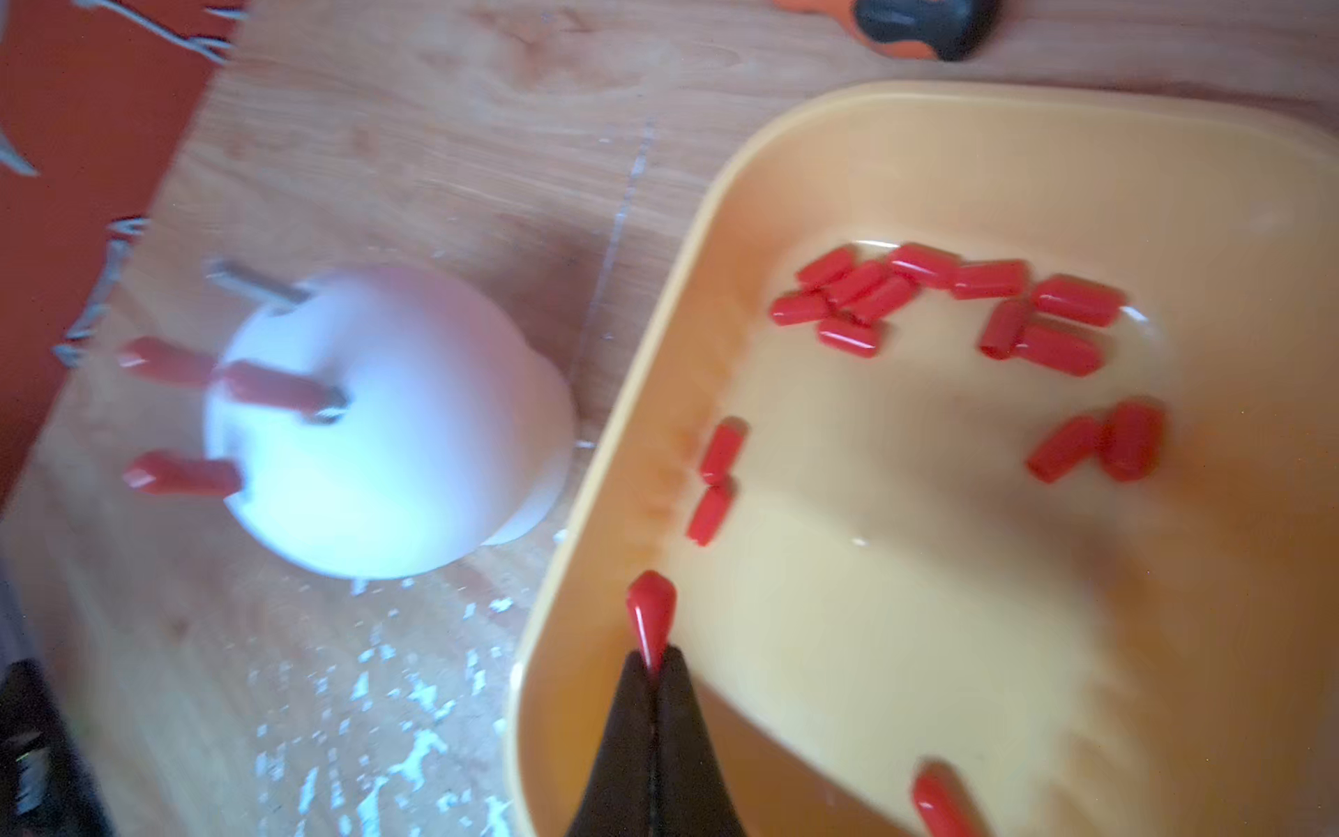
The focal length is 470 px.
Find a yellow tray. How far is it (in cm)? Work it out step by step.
Pixel: (1081, 635)
Edge pixels: (922, 83), (922, 757)
Apparent span = 757 - 83 = 674 px
Real span: about 20.1 cm
Depth = focal length * real span / apparent span = 470 * 20.1 / 674 = 14.0 cm
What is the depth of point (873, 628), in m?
0.171
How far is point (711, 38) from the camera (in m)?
0.259
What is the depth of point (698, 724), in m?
0.073
